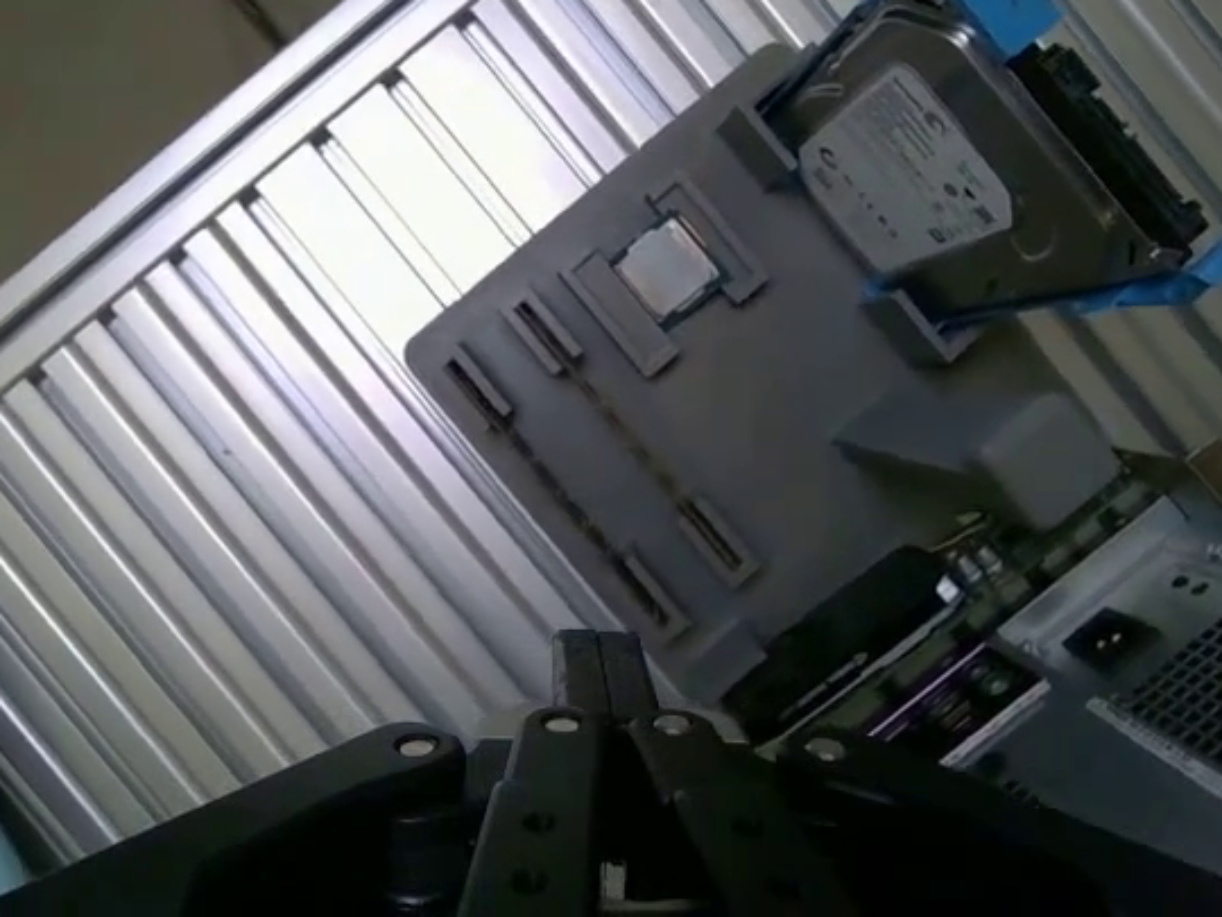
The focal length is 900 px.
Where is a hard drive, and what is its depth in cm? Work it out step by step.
Location: (962, 173)
Edges: (857, 15), (1073, 291)
Size in pixels = sqrt((1073 - 857)^2 + (291 - 15)^2) = 350 px
Real size: about 10.2 cm
Depth = focal length * real size / size in pixels = 900 * 10.2 / 350 = 26.2 cm
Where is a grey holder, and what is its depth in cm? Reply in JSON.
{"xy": [713, 397], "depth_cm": 36.9}
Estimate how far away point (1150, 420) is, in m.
0.375
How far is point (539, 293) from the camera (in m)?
0.366
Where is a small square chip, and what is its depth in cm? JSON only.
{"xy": [666, 268], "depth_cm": 36.1}
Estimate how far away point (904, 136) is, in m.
0.274
